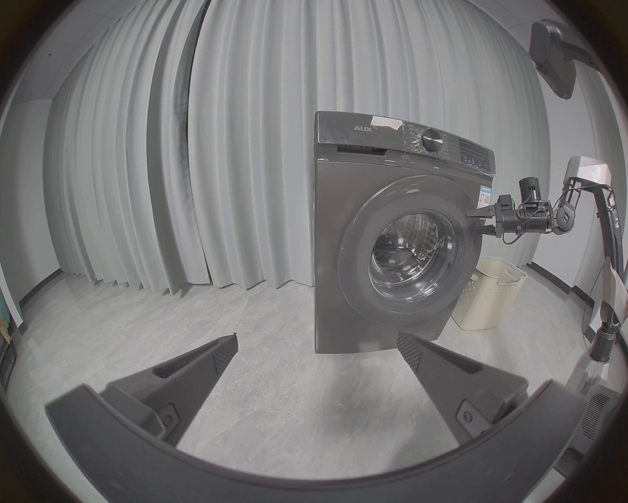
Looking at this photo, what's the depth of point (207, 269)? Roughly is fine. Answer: 104 cm.
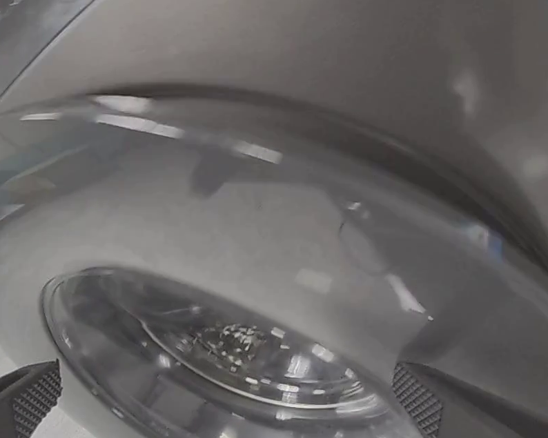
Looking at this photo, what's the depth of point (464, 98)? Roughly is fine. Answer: 10 cm.
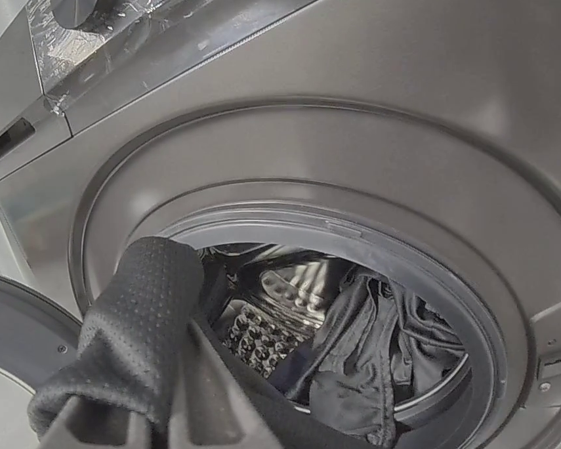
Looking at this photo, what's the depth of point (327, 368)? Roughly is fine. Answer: 43 cm.
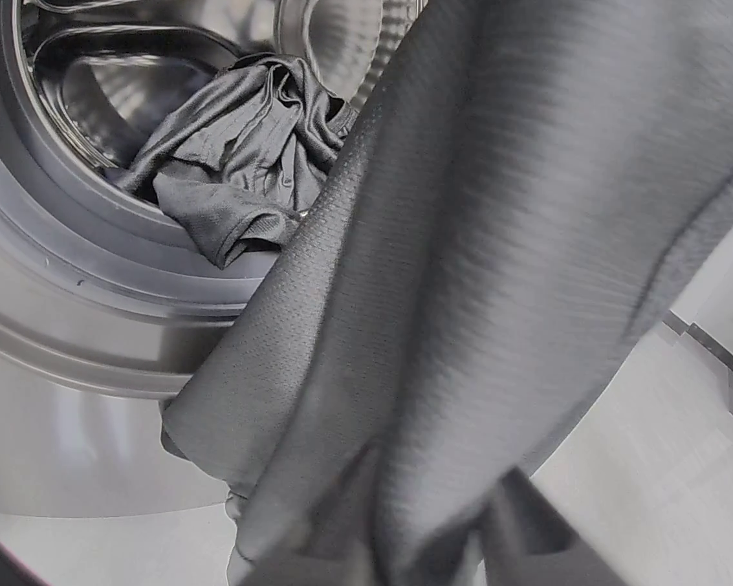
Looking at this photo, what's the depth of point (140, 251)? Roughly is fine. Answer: 17 cm.
